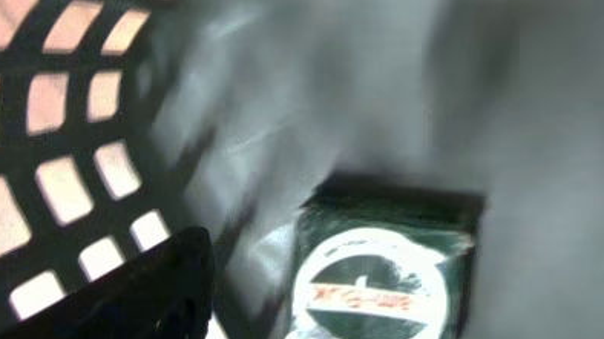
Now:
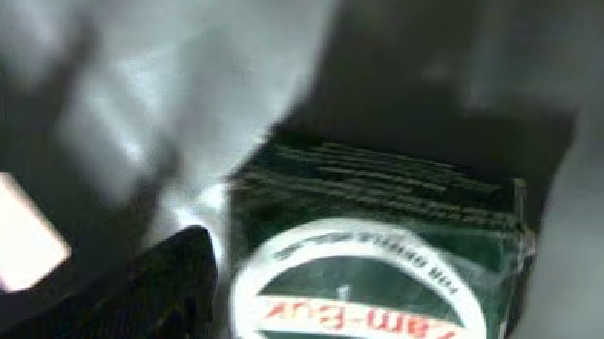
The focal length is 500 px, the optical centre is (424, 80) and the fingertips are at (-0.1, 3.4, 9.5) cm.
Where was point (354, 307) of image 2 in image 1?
[367, 291]
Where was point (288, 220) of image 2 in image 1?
[332, 231]
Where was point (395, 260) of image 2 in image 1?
[392, 256]
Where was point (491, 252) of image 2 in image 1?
[448, 244]
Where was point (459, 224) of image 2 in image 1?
[429, 228]
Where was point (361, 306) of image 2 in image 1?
[371, 289]
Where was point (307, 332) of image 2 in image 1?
[338, 310]
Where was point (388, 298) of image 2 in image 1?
[388, 283]
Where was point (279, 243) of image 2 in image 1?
[325, 246]
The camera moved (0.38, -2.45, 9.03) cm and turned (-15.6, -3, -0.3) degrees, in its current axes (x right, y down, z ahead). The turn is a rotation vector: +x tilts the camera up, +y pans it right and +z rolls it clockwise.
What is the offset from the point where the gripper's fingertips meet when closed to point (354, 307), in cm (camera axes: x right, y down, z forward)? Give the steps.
Same point in image 1: (367, 291)
Lens distortion: small
Without the rotation = (367, 291) rotated by (15.6, 3, 0.3) degrees = (396, 143)
Parallax in y = 143 - 307 = -164 px
Pixels from centre = 143 - 80 = 63 px
Depth = (focal length * move down - pixels from centre * move ahead) / parallax = (500 * (-2.45) - 63 * 9.03) / (-164) = (-1225 - 568.89) / (-164) = -1793.89 / (-164) = 10.9 cm
Right of the camera = (x - centre x) * depth / focal length = (354 - 424) * 10.9 / 500 = -1.5 cm
Down from the camera = (y - centre y) * depth / focal length = (307 - 80) * 10.9 / 500 = 4.9 cm
Offset = (right, down, depth) - fingertips = (-1.5, 4.9, 10.9) - (-0.1, 3.4, 9.5) = (-1.4, 1.5, 1.4) cm
Between the fingers? no
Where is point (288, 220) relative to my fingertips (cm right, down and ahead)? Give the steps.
Same point in image 1: (332, 231)
Lens distortion: small
Without the rotation = (332, 231) rotated by (15.6, 3, 0.3) degrees = (362, 89)
Parallax in y = 89 - 220 = -131 px
Pixels from centre = 89 - 80 = 9 px
Depth = (focal length * move down - pixels from centre * move ahead) / parallax = (500 * (-2.45) - 9 * 9.03) / (-131) = (-1225 - 81.27) / (-131) = -1306.27 / (-131) = 10.0 cm
Right of the camera = (x - centre x) * depth / focal length = (288 - 424) * 10.0 / 500 = -2.7 cm
Down from the camera = (y - centre y) * depth / focal length = (220 - 80) * 10.0 / 500 = 2.8 cm
Offset = (right, down, depth) - fingertips = (-2.7, 2.8, 10.0) - (-0.1, 3.4, 9.5) = (-2.6, -0.6, 0.5) cm
Between the fingers? maybe
